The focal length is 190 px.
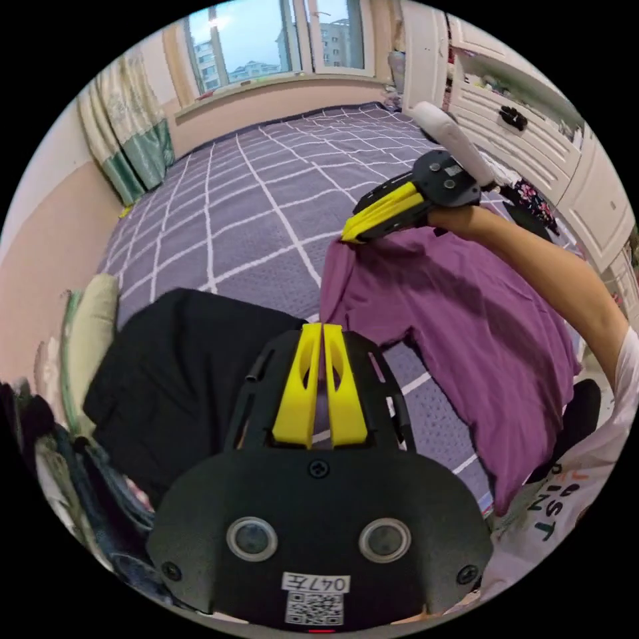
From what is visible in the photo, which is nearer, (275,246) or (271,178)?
(275,246)

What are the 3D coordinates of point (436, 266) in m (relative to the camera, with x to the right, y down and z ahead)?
(0.225, -0.113, 0.321)

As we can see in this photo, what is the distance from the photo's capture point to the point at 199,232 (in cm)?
41.2

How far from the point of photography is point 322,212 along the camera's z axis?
401mm

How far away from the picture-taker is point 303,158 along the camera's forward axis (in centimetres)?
55.1

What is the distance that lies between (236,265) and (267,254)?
2.69 inches

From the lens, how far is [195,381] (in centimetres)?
19.4

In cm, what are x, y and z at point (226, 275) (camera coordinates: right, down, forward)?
(-19.4, -9.7, 33.8)

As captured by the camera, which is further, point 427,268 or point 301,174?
point 301,174

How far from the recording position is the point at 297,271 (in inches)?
13.07

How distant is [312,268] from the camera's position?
333 millimetres

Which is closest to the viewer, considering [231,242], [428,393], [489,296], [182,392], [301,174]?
[182,392]

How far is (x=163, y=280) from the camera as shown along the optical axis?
35.7 cm

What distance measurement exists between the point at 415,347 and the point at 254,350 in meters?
0.239

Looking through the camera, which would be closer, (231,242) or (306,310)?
(306,310)

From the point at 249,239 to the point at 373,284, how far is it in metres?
0.286

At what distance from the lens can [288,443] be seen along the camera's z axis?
6.0 cm

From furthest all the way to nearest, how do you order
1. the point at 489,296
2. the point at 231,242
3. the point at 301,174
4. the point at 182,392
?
the point at 301,174 > the point at 231,242 > the point at 489,296 > the point at 182,392

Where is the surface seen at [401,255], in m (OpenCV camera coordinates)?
(0.147, -0.129, 0.321)

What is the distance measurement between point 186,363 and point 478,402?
44.4 centimetres

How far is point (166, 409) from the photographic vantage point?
164 millimetres

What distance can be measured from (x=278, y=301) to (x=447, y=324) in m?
0.291

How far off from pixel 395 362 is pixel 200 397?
0.883ft
